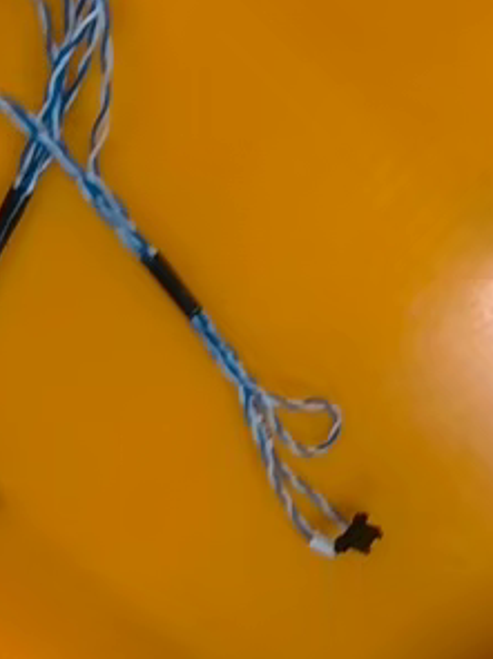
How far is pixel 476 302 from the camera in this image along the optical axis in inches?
9.77

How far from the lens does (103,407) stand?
244 millimetres

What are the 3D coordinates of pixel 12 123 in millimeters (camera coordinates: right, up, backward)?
(-58, 51, -220)

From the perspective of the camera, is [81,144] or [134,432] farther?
[134,432]

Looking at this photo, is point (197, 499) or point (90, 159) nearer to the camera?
point (90, 159)

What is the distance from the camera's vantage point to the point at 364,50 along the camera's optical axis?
0.744 ft

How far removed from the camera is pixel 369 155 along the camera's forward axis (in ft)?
0.766

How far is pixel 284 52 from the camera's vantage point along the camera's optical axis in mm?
224

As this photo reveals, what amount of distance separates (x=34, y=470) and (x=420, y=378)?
0.112 meters

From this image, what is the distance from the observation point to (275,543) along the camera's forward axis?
0.862ft

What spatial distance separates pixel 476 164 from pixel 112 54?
0.096 meters

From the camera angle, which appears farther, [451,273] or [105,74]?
[451,273]

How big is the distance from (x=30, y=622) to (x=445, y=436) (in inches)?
5.40

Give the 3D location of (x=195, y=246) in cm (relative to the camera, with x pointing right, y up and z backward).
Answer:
(-1.4, 2.1, -23.4)

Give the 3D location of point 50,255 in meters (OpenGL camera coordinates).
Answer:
(-0.051, 0.019, -0.230)

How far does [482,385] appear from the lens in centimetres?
25.6

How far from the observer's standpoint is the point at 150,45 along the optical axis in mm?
220

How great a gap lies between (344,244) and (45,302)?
81mm

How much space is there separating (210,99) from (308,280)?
53 millimetres

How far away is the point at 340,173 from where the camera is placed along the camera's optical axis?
9.20 inches
